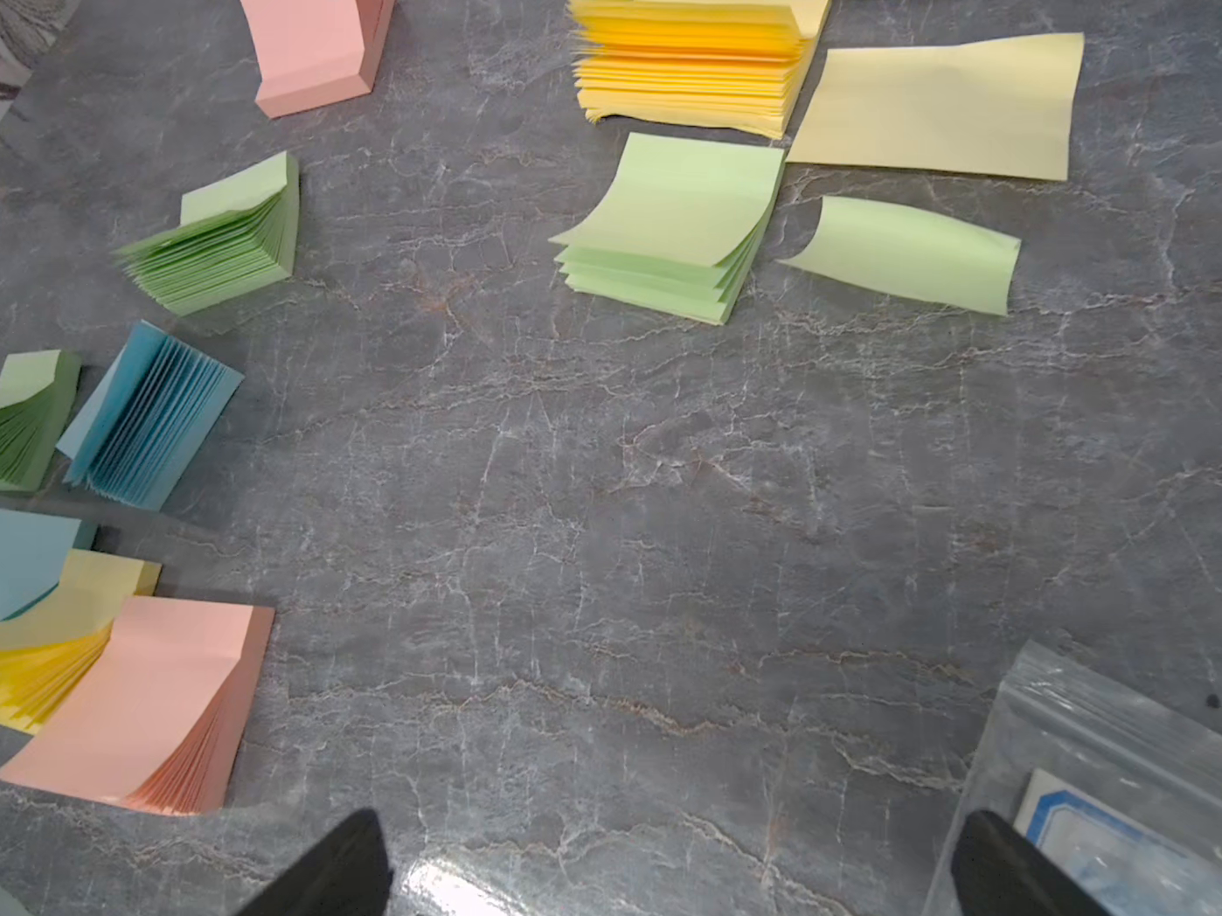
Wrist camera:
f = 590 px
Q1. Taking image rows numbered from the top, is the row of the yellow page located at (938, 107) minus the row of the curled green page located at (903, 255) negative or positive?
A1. Negative

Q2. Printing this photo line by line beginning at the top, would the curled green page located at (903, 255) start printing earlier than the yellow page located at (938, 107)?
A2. No

